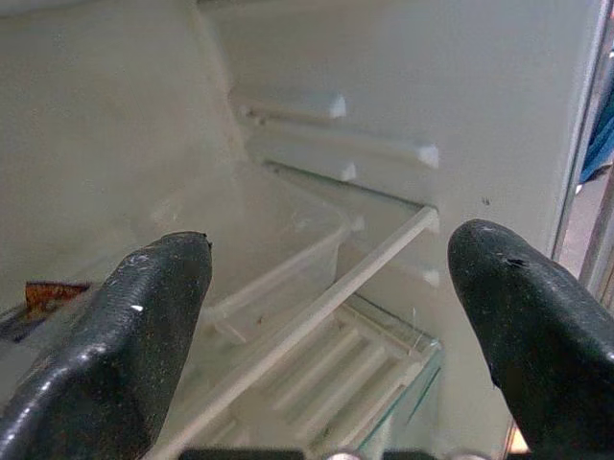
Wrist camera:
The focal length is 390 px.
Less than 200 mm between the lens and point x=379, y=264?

no

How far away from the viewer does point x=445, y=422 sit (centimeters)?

Depth: 51.0 cm.

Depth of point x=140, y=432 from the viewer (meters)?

Depth: 0.067 m.

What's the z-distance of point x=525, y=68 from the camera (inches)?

Roughly 8.4 in.

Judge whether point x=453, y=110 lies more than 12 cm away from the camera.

yes

